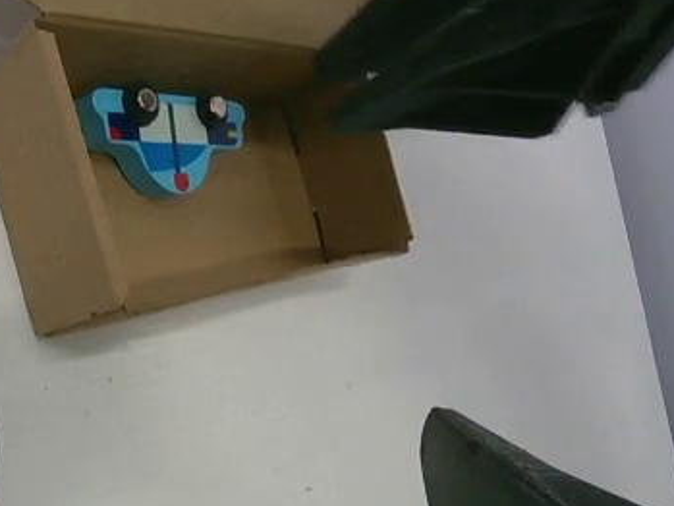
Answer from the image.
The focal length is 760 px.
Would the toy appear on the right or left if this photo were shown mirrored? right
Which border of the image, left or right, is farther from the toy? right
